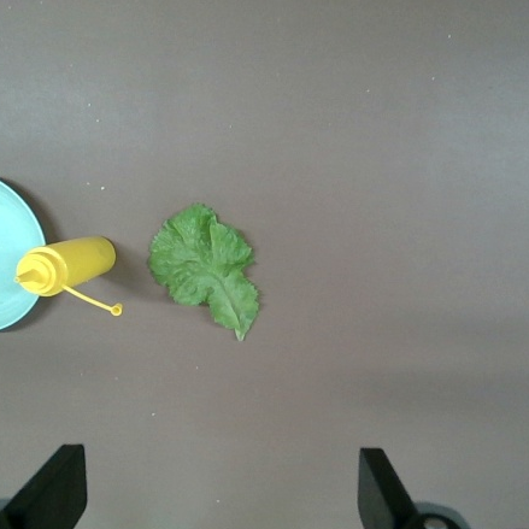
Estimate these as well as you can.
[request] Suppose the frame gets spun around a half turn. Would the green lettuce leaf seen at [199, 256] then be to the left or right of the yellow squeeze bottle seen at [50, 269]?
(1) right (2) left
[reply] (2)
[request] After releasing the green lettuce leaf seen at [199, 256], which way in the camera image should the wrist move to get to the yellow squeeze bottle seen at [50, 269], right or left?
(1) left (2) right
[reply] (1)
